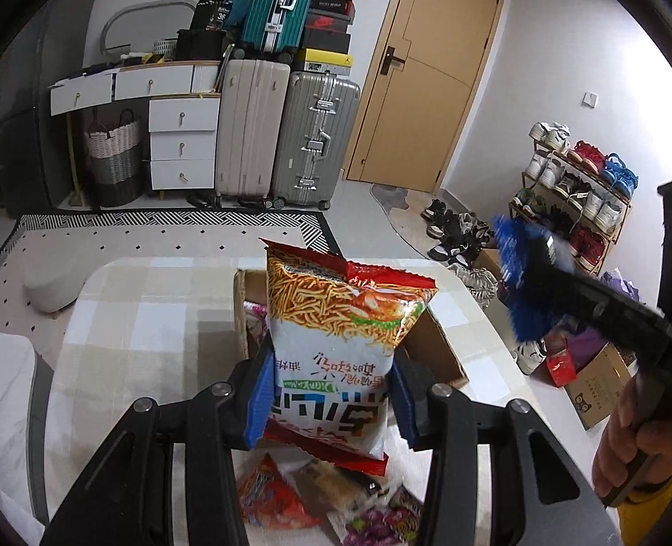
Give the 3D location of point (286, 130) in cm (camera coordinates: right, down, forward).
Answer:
(-28.6, -81.9, 139.4)

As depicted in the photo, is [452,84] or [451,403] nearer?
[451,403]

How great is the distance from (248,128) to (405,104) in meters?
1.547

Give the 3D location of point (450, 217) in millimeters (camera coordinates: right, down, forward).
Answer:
(969, -467, 2121)

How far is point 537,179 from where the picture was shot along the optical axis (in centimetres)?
146.3

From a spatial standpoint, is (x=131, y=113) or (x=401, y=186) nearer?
(x=131, y=113)

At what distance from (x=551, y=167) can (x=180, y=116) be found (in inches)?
94.46

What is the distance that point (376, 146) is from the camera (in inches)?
91.41

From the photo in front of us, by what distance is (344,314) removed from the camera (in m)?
0.099

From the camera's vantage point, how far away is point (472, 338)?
0.509m

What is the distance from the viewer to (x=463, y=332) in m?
0.518

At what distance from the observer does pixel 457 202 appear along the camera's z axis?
266.0 cm

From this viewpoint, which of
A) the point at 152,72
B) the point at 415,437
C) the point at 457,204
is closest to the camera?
the point at 415,437

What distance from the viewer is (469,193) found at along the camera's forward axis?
2.517 metres

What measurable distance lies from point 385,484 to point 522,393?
0.345 metres

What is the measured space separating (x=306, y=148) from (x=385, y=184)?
1.324 meters

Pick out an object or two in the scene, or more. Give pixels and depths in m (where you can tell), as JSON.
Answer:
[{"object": "patterned rug", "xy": [141, 242], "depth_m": 1.213}, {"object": "shoe rack", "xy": [576, 197]}, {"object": "door", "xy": [425, 86], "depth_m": 2.007}, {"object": "open cardboard box", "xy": [434, 344]}, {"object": "checked tablecloth", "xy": [132, 326], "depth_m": 0.333}]

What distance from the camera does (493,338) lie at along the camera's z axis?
52.4 centimetres
